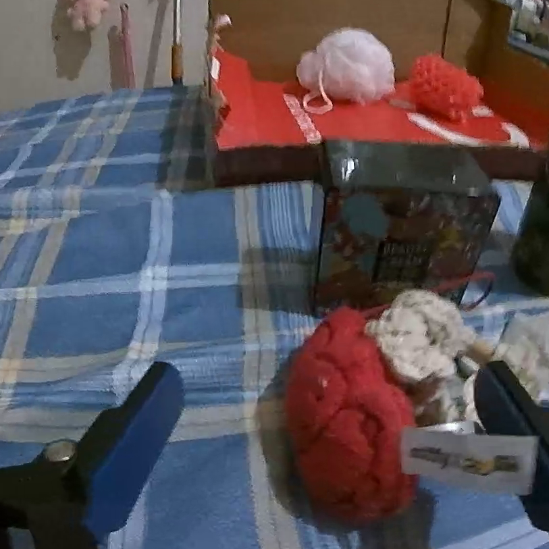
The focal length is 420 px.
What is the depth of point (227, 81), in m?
0.336
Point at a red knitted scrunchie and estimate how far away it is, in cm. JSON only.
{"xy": [348, 444], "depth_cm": 9.8}
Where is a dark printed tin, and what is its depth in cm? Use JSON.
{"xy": [405, 228], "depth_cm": 15.2}
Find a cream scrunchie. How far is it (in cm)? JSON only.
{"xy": [425, 336], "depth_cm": 13.1}
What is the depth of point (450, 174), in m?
0.154
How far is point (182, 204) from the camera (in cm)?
21.9
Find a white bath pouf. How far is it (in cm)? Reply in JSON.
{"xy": [346, 74], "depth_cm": 37.1}
